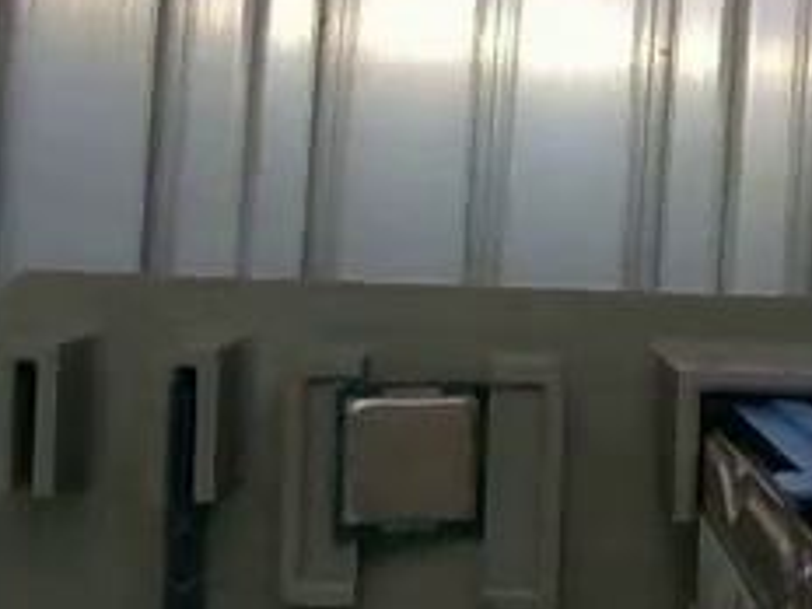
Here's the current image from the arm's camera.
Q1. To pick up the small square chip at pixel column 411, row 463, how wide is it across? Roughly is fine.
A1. 3 centimetres

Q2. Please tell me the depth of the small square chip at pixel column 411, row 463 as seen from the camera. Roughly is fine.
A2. 33 centimetres

